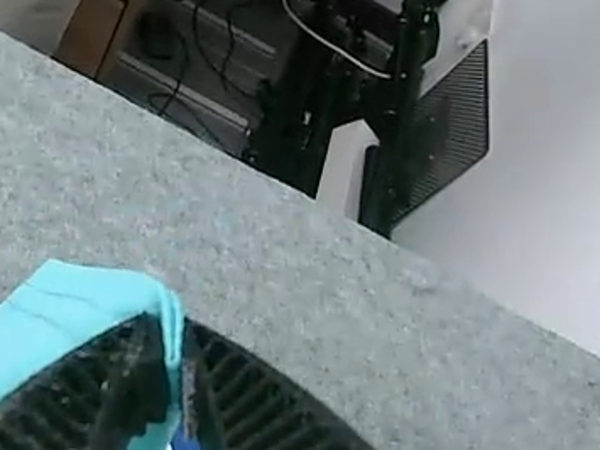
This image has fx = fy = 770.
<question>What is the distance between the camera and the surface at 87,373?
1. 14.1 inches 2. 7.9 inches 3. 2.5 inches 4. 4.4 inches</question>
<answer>4</answer>
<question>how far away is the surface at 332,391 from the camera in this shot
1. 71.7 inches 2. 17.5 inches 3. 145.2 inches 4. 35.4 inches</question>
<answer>2</answer>
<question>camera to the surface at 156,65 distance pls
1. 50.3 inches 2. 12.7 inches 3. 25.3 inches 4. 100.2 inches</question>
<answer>1</answer>
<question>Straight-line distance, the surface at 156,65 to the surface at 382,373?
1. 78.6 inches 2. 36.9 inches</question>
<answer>2</answer>
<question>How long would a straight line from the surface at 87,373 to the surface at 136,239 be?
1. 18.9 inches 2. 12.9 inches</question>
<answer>2</answer>
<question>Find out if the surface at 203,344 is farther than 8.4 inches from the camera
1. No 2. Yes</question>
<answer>1</answer>
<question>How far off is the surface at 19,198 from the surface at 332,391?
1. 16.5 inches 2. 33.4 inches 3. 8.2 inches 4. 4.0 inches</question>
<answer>3</answer>
